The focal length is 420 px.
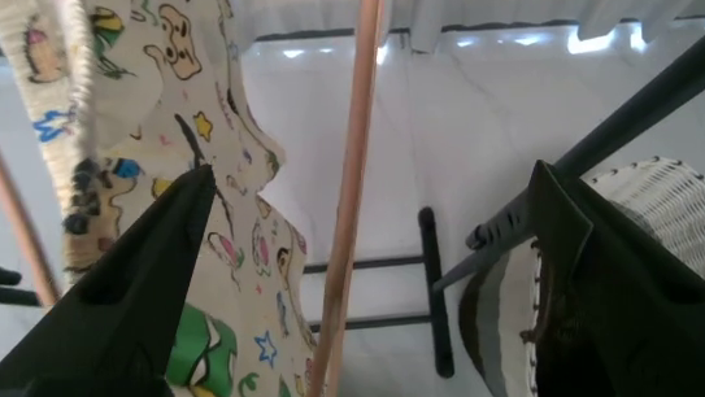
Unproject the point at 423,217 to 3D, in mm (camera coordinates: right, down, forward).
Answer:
(176, 46, 1065)

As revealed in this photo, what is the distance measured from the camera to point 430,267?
3.395 ft

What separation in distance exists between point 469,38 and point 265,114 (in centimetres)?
62.3

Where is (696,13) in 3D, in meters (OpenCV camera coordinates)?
(0.986, -0.530, 1.202)

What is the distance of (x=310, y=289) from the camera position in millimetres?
1041

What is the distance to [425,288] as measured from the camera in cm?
103.8

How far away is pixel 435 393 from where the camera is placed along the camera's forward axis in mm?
981

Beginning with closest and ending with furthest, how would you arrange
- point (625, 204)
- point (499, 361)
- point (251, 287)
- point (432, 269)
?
point (251, 287) < point (499, 361) < point (625, 204) < point (432, 269)

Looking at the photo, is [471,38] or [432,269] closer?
[432,269]

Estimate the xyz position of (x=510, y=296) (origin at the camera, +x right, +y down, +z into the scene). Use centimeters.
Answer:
(24.2, 15.0, 65.7)

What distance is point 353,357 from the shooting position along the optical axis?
39.41 inches

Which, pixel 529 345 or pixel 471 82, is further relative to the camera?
pixel 471 82

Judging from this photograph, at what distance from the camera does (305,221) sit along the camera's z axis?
1.087 meters

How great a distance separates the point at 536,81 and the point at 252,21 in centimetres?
81.4

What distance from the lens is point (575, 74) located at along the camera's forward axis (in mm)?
1181

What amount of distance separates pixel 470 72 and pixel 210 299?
43.07 inches

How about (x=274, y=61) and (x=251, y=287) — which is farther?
(x=274, y=61)

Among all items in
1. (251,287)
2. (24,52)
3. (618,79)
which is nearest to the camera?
(24,52)

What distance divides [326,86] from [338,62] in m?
0.083

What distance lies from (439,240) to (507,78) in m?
0.504

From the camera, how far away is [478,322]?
2.711 feet

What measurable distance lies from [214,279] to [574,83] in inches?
47.35

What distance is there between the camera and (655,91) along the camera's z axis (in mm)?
243
